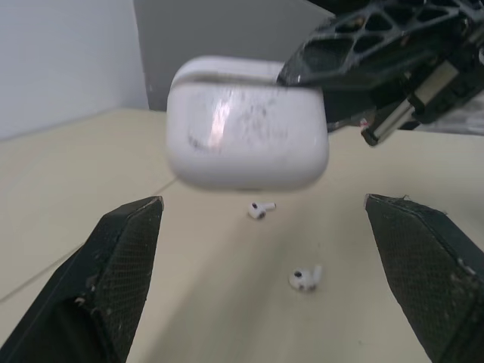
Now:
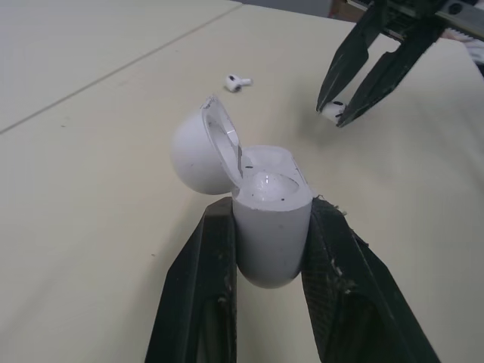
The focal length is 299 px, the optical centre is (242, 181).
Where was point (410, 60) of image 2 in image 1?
moved
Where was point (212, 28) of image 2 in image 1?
hidden
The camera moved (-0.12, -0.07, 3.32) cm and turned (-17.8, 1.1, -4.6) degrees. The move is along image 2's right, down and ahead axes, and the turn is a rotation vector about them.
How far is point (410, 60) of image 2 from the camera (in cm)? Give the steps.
Same point in image 1: it moved, so can't triangulate
Depth ≈ 16.0 cm
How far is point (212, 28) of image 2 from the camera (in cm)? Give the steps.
Same point in image 1: hidden, so can't triangulate
Depth ≈ 43.5 cm
